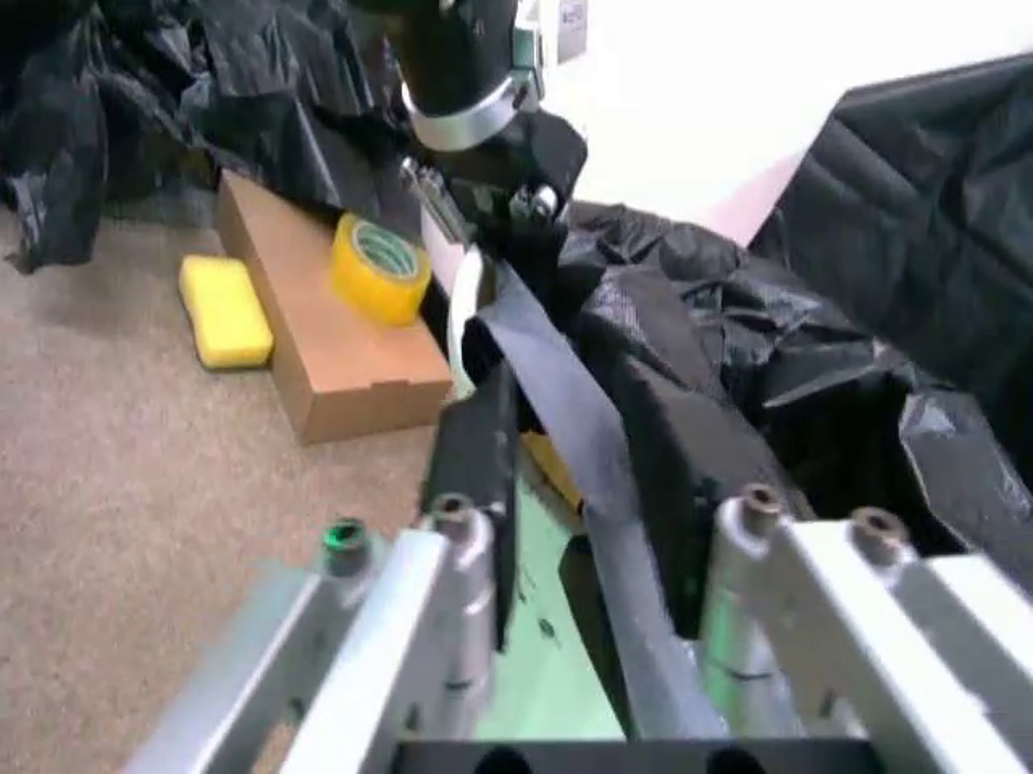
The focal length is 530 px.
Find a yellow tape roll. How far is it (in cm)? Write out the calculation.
Location: (381, 274)
Opposite edges: (358, 308), (395, 235)
Size in the image = √((395 - 358)² + (308 - 235)²) = 82 px
Real size ≈ 9.9 cm
Depth = focal length × real size / size in the image = 530 × 9.9 / 82 = 64.0 cm
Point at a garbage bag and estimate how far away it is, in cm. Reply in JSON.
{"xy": [901, 218], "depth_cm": 39.3}
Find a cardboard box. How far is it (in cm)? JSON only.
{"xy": [352, 374], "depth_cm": 56.7}
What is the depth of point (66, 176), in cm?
45.2
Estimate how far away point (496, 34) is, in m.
0.193
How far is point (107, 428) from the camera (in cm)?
45.8
